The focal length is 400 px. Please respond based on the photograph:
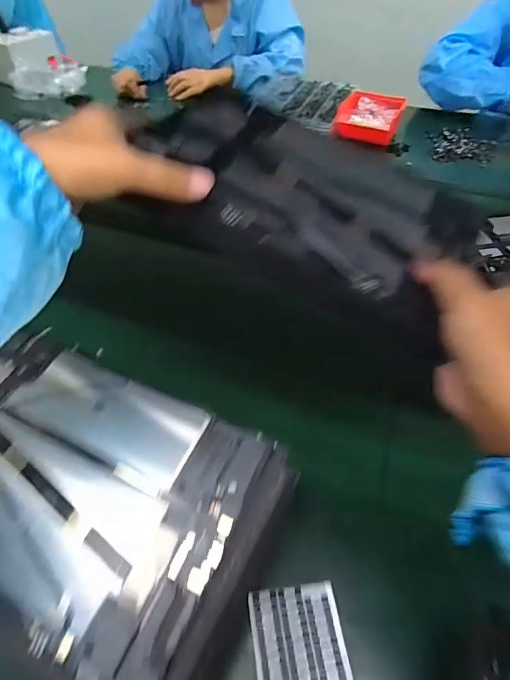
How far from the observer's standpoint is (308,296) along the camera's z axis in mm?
419

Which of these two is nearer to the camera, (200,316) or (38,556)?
(38,556)

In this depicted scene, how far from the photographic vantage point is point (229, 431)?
0.857ft

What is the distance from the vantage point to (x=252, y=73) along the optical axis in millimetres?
1026

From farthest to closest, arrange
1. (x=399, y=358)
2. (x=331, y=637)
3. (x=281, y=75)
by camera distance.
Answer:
(x=281, y=75) → (x=399, y=358) → (x=331, y=637)

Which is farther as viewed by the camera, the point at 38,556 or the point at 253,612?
the point at 253,612

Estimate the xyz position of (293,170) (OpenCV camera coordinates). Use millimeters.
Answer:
(27, -122, 288)

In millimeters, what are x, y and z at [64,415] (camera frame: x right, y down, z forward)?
(-129, 51, 272)

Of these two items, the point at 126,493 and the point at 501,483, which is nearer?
the point at 501,483

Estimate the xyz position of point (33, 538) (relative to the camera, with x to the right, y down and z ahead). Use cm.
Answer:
(-12.6, 11.3, 22.8)

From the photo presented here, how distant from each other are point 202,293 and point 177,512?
240 mm

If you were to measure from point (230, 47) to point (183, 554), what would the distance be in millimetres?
1257

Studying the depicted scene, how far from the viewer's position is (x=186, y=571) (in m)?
0.217

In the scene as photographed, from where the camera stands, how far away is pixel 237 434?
260 mm

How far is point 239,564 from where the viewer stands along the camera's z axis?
0.224 metres

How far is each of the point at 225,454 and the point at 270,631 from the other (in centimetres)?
17.6

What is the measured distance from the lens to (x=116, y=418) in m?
0.275

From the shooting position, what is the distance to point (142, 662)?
19.5cm

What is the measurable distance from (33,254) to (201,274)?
0.235 metres

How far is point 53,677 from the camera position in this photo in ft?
0.634

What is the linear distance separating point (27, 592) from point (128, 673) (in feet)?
0.223

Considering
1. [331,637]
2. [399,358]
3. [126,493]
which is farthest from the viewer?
[399,358]

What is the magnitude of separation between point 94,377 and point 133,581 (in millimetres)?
139
